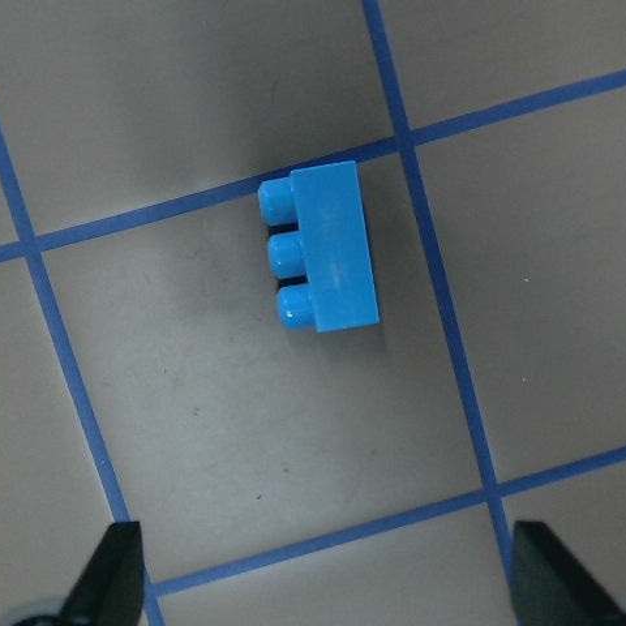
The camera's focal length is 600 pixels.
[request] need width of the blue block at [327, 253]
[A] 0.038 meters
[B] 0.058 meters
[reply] B
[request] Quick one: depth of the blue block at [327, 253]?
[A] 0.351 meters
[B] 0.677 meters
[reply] A
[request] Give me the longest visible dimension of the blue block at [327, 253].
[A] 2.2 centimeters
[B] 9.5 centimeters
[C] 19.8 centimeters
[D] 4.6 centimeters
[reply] B
